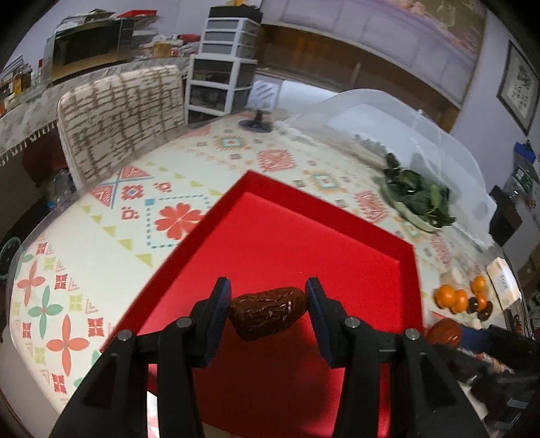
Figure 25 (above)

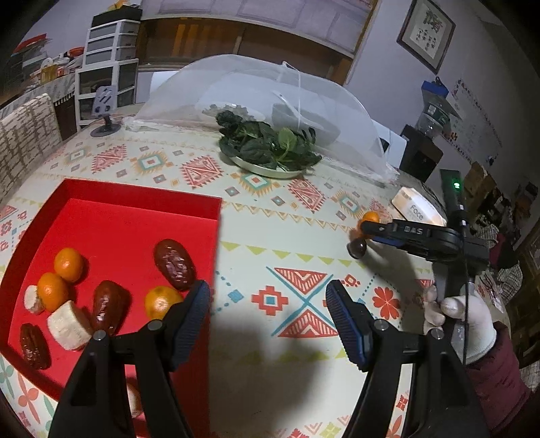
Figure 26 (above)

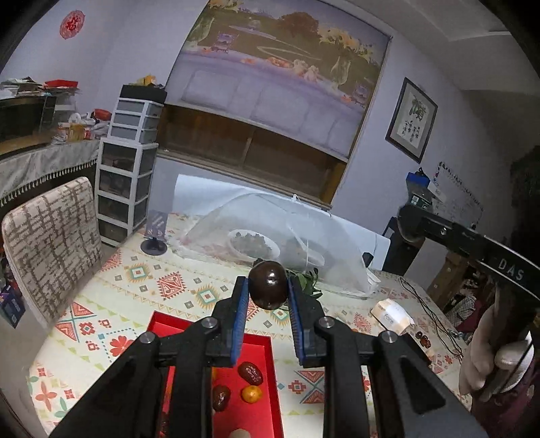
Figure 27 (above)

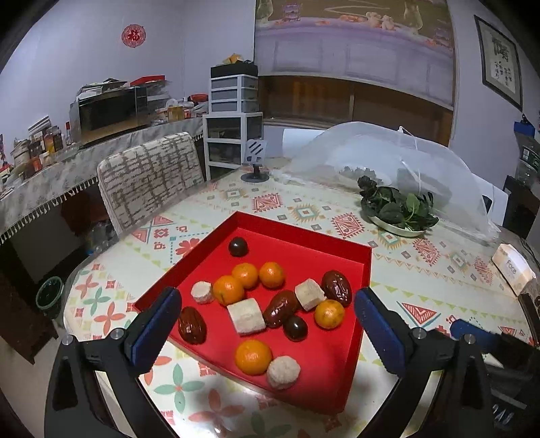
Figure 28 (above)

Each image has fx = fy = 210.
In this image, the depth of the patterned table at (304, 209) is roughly 0.441 m.
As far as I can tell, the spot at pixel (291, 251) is 0.321 m from the camera.
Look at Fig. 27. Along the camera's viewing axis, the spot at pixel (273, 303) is 0.114 m out.
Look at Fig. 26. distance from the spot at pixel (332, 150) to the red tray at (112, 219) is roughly 0.460 m
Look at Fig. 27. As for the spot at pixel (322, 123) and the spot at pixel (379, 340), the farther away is the spot at pixel (322, 123).
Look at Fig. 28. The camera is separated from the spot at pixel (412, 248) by 0.336 m.
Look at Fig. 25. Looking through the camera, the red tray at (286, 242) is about 0.217 m away.
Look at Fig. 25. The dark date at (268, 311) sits 0.101 m from the camera.
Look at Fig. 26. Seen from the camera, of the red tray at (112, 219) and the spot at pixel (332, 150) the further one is the spot at pixel (332, 150).
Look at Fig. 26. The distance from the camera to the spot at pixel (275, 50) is 1.032 m.
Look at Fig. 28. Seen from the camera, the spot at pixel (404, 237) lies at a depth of 0.365 m.
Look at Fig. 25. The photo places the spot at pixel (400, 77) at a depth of 0.919 m.
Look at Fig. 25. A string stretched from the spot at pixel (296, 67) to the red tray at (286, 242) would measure 1.569 m.
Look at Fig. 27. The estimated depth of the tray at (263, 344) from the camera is 0.375 m.
